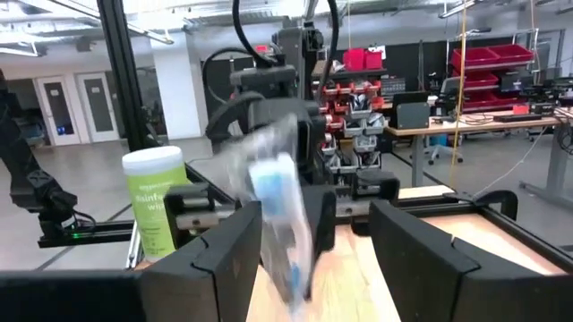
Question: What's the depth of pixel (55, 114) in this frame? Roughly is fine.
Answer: Roughly 16 feet

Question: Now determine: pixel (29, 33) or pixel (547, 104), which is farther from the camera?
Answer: Pixel (29, 33)

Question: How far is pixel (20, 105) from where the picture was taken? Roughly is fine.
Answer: Roughly 15 feet

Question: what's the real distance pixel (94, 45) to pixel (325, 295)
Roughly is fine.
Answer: Roughly 19 feet

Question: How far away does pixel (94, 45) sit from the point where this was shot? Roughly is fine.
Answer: Roughly 16 feet

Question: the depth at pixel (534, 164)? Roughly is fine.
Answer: Roughly 11 feet

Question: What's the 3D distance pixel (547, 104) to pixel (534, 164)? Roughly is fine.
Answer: Roughly 4 feet

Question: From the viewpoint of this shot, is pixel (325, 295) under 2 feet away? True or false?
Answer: True

